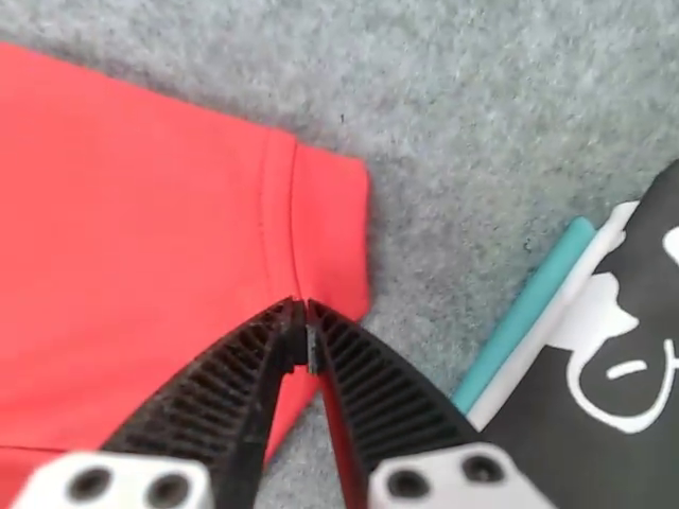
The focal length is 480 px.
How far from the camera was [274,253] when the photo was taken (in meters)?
0.139

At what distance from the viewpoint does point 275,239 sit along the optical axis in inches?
5.42

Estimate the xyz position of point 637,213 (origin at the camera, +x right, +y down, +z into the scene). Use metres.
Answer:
(0.075, -0.009, 0.119)

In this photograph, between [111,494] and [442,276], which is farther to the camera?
[442,276]

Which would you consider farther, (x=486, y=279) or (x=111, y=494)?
(x=486, y=279)

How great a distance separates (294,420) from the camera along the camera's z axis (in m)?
0.165

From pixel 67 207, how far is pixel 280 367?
0.077 meters

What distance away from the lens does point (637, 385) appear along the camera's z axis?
114mm

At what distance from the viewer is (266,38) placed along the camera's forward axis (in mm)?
130

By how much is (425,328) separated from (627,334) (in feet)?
0.193

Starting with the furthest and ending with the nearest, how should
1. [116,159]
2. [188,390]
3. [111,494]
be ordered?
[116,159] → [188,390] → [111,494]

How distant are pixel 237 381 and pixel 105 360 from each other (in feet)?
0.237

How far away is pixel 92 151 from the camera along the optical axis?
0.432 ft

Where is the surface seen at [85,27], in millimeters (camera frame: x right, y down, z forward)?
(-66, -59, 128)

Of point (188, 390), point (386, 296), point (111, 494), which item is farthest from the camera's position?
point (386, 296)

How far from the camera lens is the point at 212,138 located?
0.434 feet

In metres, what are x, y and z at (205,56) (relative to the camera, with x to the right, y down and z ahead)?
(-0.035, -0.052, 0.131)

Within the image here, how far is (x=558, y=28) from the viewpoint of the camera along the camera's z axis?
130 mm

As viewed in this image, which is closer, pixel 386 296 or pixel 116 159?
pixel 116 159

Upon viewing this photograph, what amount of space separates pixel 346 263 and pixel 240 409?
61mm

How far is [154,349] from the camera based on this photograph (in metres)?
0.150

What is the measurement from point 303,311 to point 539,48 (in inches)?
3.78
